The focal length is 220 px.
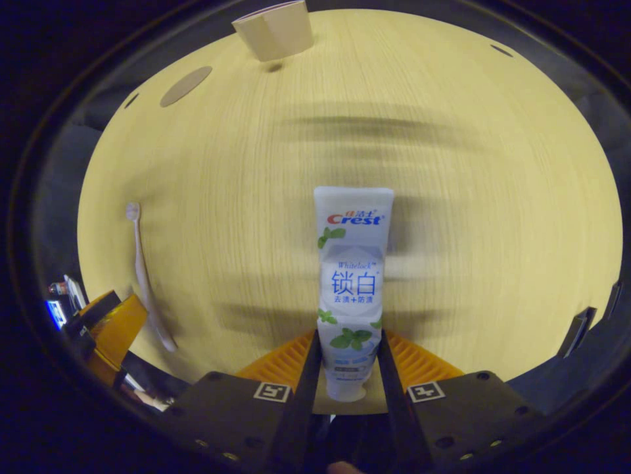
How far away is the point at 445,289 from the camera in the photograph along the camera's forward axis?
119 mm

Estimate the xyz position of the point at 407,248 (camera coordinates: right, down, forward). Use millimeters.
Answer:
(58, 8, 124)

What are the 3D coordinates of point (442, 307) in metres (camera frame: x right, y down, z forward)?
(0.086, 0.055, 0.119)

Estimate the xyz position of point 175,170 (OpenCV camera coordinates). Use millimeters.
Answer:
(-134, -70, 157)

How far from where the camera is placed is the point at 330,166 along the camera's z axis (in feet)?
0.431

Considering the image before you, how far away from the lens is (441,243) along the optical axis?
119 mm

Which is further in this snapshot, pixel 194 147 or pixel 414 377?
pixel 194 147

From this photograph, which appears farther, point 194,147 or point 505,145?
point 194,147

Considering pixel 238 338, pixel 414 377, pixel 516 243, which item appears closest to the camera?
pixel 414 377

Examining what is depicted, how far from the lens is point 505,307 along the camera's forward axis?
0.352ft

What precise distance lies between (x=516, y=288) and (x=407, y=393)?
135mm

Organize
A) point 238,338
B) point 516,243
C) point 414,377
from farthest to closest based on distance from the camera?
point 238,338
point 516,243
point 414,377

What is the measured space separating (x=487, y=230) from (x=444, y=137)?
84mm

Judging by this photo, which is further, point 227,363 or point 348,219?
point 227,363

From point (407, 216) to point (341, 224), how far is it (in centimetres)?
4.9

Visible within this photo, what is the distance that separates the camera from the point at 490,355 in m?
0.109

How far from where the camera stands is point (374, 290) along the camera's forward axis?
0.105 metres

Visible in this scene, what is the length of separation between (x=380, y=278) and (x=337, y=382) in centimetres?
9.5

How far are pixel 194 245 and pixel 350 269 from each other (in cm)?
12.4

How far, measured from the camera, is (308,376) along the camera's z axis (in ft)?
0.277

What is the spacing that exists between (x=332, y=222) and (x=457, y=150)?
0.371 feet

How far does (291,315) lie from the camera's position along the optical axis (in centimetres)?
13.7

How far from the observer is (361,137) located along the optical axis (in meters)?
0.128
